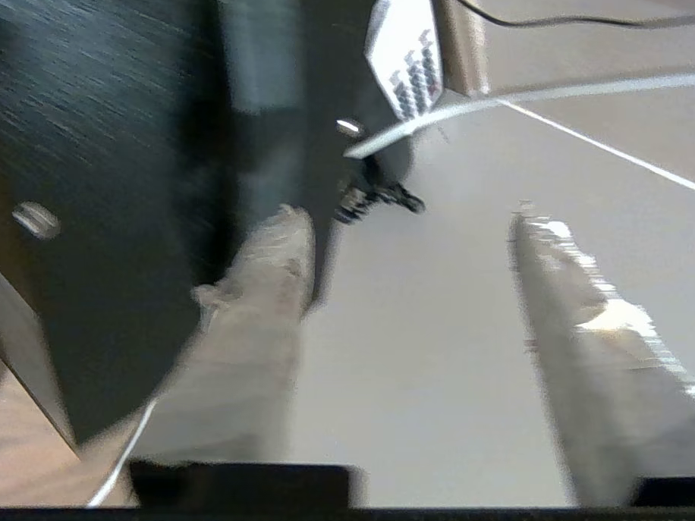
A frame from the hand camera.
[request] Can you measure the case at (76, 214) to the spot at (86, 142)? Answer in cm. Format: JSON
[reply] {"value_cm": 3.0}
[request] Can you measure the spot at (380, 363) to the spot at (423, 353)? Answer in cm. Format: JSON
[reply] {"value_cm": 5.0}
[request] Can you measure the spot at (79, 228) to the spot at (34, 183)? Answer in cm. Format: JSON
[reply] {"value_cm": 2.7}
[request] Can you measure the spot at (184, 302) to the spot at (633, 188)? Answer in cm. Format: JSON
[reply] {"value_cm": 41.9}
